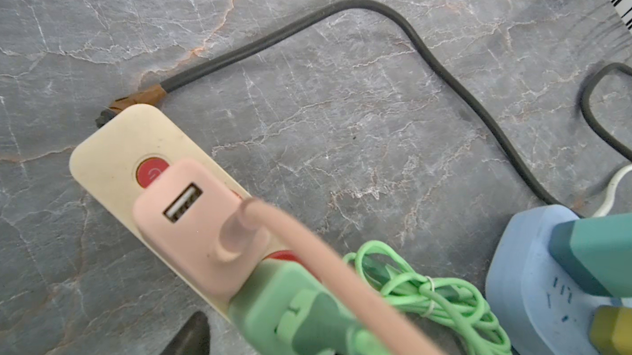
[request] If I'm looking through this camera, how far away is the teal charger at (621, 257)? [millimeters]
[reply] The depth is 164 mm.
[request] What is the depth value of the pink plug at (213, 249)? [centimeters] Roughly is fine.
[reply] 9 cm.
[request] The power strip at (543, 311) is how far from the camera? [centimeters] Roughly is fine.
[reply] Maybe 18 cm.
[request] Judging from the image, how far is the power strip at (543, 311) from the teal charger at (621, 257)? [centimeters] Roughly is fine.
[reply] About 5 cm.
